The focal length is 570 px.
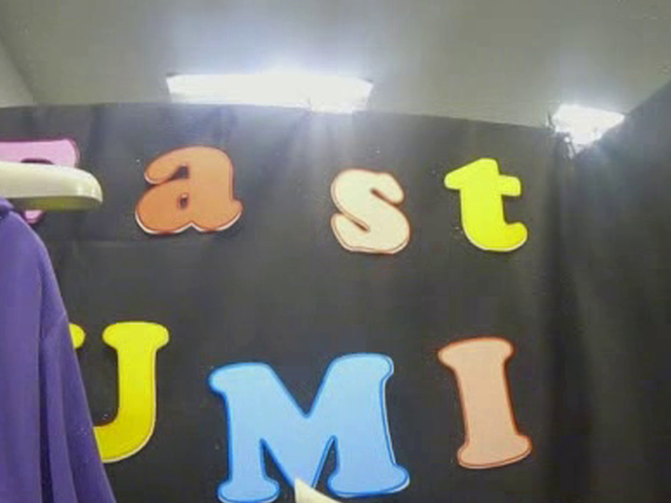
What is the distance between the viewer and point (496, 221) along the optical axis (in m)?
1.241

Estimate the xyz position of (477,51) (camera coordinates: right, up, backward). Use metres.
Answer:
(0.733, 1.251, -2.818)

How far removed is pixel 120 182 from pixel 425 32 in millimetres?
2125

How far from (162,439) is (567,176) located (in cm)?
111.0

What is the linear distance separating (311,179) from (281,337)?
16.15 inches

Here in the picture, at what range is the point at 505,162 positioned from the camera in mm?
1338

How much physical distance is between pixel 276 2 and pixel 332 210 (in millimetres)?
1853

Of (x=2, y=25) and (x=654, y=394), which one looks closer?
(x=654, y=394)

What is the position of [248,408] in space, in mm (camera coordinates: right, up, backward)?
(-155, -309, -946)

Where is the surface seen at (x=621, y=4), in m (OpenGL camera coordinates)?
(1.352, 1.440, -2.293)

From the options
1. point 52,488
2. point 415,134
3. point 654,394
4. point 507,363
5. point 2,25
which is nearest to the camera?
point 52,488

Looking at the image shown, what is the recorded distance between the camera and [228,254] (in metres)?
1.094

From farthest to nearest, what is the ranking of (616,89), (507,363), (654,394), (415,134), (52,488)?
(616,89) > (415,134) > (507,363) > (654,394) > (52,488)

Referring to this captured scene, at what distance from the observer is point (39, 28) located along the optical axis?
8.317ft

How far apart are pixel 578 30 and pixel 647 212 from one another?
6.847 ft

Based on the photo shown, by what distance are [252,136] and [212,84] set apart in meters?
1.970

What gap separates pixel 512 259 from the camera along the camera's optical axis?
1.201 metres

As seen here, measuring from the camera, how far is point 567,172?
129.1 cm

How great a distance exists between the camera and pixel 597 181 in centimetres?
116.2

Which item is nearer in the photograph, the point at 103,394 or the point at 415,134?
the point at 103,394

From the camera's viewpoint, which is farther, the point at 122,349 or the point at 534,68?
the point at 534,68

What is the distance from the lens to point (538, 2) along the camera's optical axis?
2.383 m

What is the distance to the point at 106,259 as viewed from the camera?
104.0 cm
